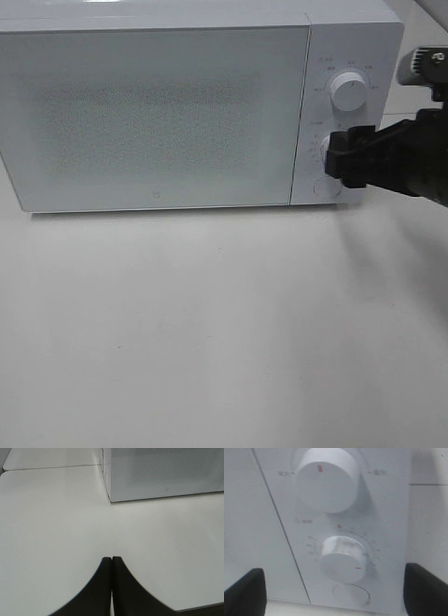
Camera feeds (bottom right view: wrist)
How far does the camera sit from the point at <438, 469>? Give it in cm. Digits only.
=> 37
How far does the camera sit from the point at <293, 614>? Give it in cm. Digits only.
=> 29
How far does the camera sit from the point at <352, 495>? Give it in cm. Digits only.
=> 16
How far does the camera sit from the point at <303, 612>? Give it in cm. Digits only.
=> 29
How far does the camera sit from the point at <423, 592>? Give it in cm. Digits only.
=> 11
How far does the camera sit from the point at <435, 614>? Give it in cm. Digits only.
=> 10
